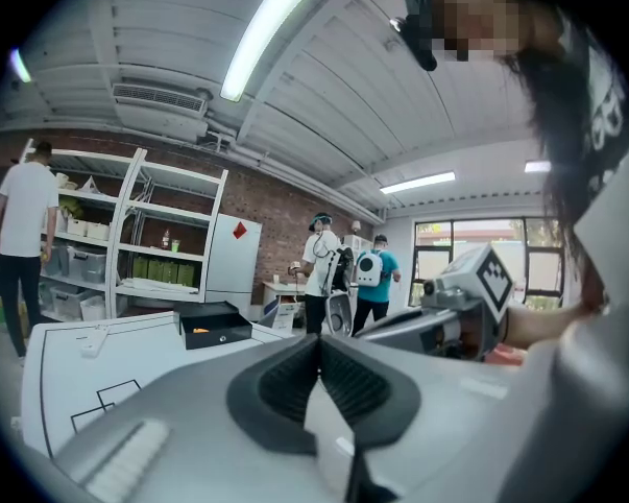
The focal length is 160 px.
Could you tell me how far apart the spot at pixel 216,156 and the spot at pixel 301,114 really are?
142.3 cm.
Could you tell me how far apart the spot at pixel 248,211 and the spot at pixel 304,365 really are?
259.2 cm.
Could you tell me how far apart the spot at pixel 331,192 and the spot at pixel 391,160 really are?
118.8 cm.
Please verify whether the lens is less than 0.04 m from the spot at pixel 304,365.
No.
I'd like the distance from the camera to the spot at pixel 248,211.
235.2 cm.
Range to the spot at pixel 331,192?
285.2 cm.
